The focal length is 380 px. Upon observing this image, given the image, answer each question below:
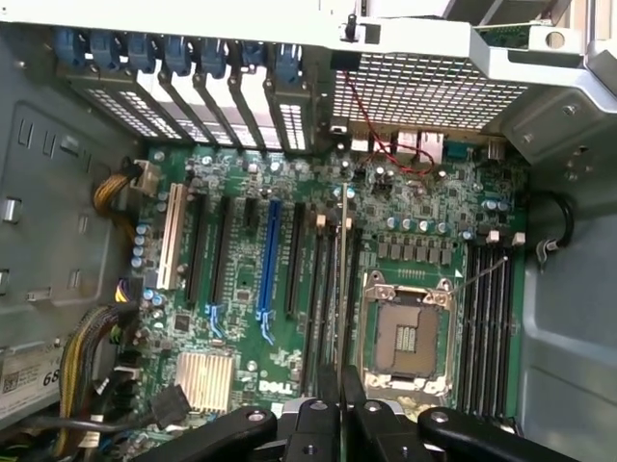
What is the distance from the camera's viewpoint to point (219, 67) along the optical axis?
207 mm

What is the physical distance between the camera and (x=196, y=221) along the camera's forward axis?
1.032ft

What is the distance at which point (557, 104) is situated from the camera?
20.6 cm

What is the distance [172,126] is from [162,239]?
0.09 m

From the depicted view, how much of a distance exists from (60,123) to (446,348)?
12.40 inches

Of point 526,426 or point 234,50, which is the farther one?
point 526,426

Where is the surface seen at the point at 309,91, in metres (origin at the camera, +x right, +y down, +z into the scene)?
(0.001, -0.081, 0.213)

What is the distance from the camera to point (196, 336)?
31.1cm

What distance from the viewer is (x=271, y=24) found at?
17.2cm

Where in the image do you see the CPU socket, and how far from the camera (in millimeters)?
(410, 338), 305 millimeters

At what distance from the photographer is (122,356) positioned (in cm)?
30.5

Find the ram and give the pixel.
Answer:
(344,261)

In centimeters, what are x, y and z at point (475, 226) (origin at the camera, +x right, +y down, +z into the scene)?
(13.9, -0.7, 31.2)

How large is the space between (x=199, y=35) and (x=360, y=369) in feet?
0.83

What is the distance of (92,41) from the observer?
8.03 inches

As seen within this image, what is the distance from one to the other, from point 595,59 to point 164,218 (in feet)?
0.98

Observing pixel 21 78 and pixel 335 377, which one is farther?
pixel 21 78

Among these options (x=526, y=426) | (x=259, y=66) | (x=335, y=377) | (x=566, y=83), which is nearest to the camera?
(x=335, y=377)

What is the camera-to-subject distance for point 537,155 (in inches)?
10.03
